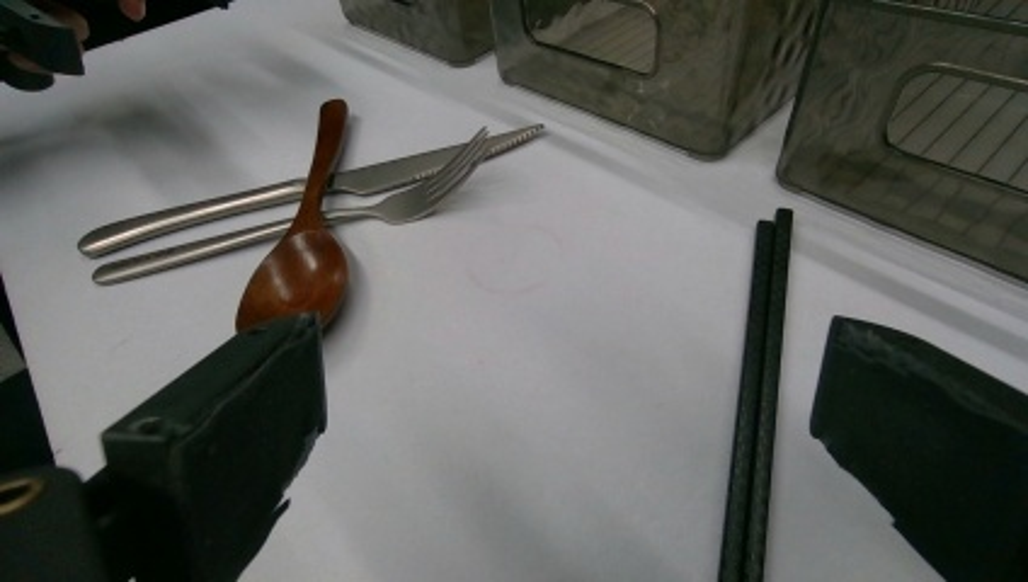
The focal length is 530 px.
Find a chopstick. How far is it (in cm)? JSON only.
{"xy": [743, 537], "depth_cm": 13.2}
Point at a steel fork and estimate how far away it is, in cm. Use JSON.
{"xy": [415, 200], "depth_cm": 24.3}
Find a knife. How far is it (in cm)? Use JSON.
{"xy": [369, 180], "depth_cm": 25.8}
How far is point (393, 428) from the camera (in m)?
0.17
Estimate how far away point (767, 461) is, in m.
0.14
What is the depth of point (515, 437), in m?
0.16
